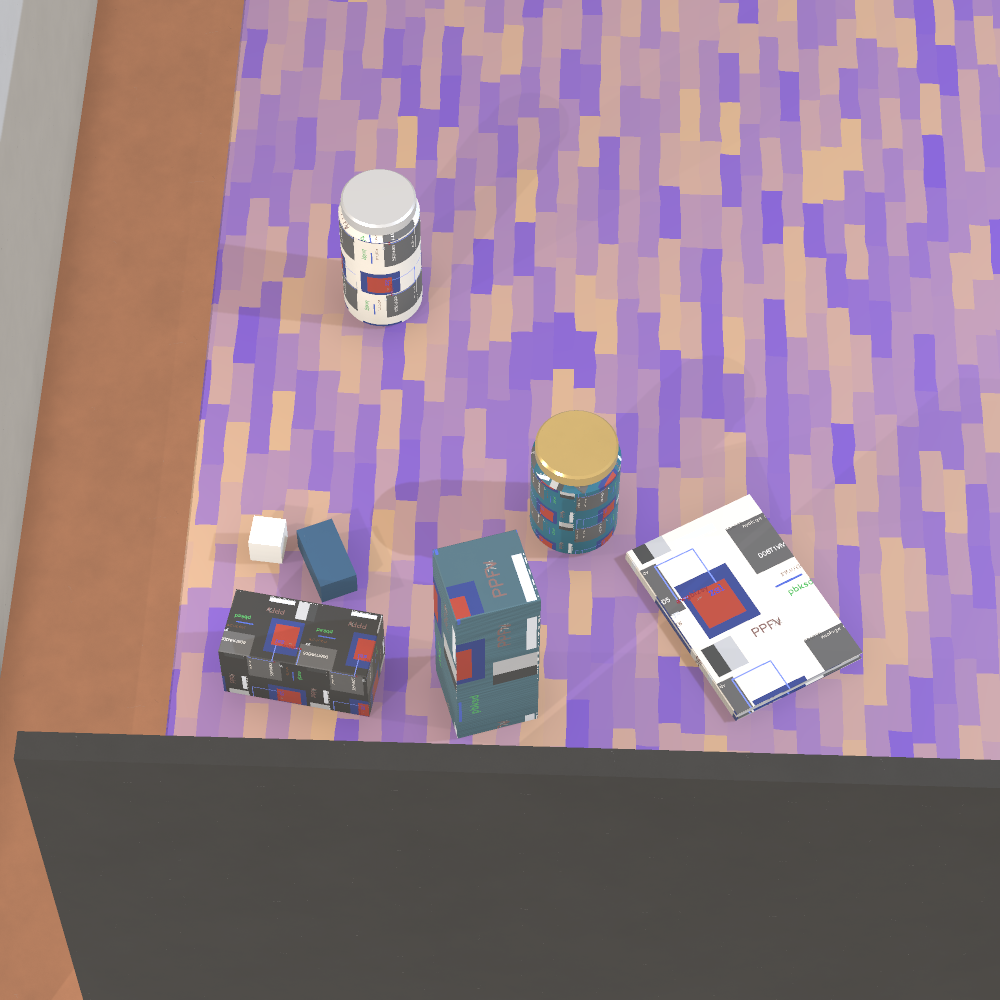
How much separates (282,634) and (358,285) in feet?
1.26

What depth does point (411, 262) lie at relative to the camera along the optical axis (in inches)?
105.85

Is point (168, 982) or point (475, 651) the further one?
point (475, 651)

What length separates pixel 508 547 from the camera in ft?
7.83

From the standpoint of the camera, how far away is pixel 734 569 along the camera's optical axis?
259.6 cm

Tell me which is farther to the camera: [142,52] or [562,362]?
[142,52]

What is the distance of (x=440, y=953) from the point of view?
6.796 feet

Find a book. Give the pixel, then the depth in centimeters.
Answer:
(743,606), 257.5 centimeters

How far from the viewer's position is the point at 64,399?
3.45 m

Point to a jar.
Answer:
(380, 247)

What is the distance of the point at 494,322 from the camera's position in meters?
2.76

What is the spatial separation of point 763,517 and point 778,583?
2.77 inches

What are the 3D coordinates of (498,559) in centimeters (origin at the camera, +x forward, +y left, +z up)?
(237.9, 0.1, -4.8)

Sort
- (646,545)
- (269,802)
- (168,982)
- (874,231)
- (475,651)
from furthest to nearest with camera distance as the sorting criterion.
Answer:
(874,231)
(646,545)
(475,651)
(168,982)
(269,802)

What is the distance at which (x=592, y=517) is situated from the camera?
256.5 cm

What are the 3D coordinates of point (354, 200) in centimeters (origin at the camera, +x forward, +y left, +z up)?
(264.3, 13.2, 27.1)

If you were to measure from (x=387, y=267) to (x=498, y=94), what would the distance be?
1.060 ft

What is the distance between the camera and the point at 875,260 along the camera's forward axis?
2.80 meters

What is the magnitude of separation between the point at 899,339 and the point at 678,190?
0.887ft
